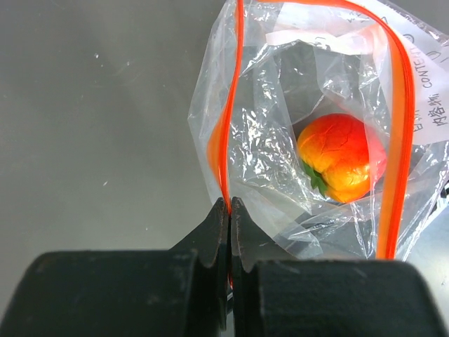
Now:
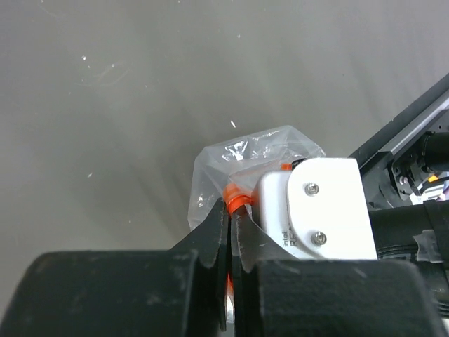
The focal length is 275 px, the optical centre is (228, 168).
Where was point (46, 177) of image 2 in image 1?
[59, 192]
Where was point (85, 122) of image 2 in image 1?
[97, 132]
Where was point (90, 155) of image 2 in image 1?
[103, 166]
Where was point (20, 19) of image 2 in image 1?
[22, 18]
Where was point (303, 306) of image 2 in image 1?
on the gripper
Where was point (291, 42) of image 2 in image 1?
hidden
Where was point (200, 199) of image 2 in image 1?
hidden
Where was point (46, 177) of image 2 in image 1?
[59, 191]
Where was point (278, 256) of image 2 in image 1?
on the gripper
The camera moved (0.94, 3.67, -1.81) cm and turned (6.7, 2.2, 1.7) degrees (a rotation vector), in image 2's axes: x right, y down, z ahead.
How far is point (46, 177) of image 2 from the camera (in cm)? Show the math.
Match in image 1: (59, 192)
Lens distortion: small
With the camera's turn undone = (59, 192) rotated by (-6.7, -2.2, -1.7) degrees = (42, 231)
Parallax in y = 231 - 177 = 54 px
Pixels from centre = 231 - 168 = 63 px
Depth = (focal length × move down - pixels from centre × move ahead) / parallax = (275 × 3.67 - 63 × (-1.81)) / 54 = (1009.25 - (-114.03)) / 54 = 1123.28 / 54 = 20.8 cm
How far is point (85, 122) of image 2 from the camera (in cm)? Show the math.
Match in image 1: (97, 132)
Lens distortion: small
With the camera's turn undone = (97, 132) rotated by (-6.7, -2.2, -1.7) degrees = (84, 168)
Parallax in y = 168 - 122 = 46 px
Pixels from centre = 168 - 168 = 0 px
Depth = (focal length × move down - pixels from centre × move ahead) / parallax = (275 × 3.67 - 0 × (-1.81)) / 46 = (1009.25 - 0) / 46 = 1009.25 / 46 = 21.9 cm
